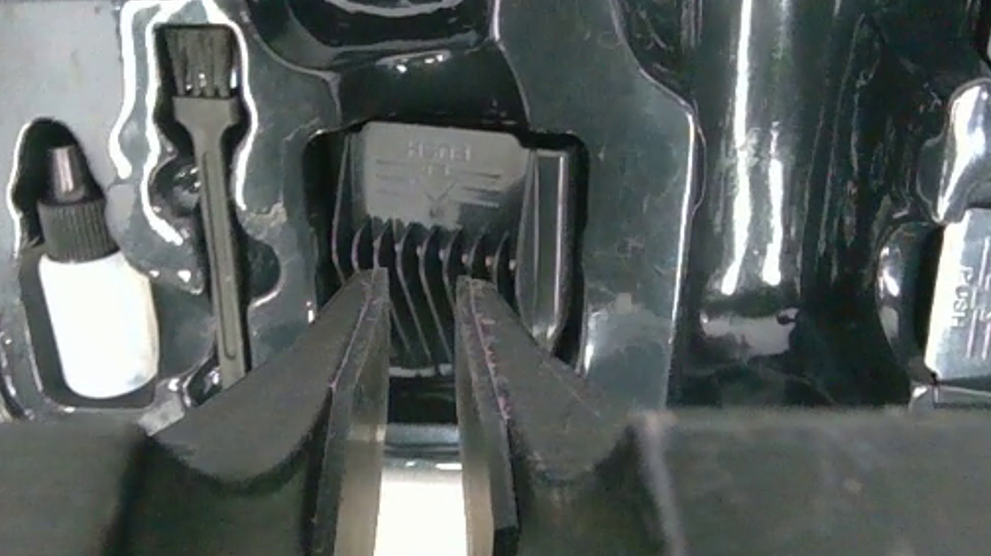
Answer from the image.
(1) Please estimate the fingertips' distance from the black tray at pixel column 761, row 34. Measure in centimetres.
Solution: approximately 8.5 centimetres
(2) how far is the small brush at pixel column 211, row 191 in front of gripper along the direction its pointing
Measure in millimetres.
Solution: approximately 21 millimetres
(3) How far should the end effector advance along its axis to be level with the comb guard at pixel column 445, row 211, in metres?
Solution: approximately 0.018 metres
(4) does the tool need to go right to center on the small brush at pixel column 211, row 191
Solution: no
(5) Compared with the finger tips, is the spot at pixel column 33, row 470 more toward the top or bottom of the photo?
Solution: bottom
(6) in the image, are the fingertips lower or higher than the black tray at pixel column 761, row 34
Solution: lower
